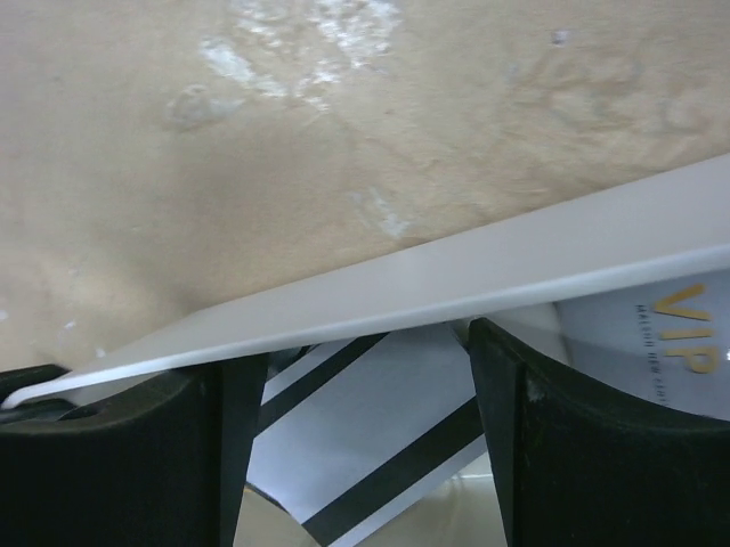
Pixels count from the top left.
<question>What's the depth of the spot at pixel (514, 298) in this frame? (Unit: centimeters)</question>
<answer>7.4cm.</answer>
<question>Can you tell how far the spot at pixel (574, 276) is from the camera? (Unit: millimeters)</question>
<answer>It's 70mm away.</answer>
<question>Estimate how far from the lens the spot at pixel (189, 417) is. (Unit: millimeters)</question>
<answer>I'd say 84mm.</answer>
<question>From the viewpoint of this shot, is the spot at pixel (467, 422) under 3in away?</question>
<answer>no</answer>
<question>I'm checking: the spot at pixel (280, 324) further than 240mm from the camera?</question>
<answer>no</answer>
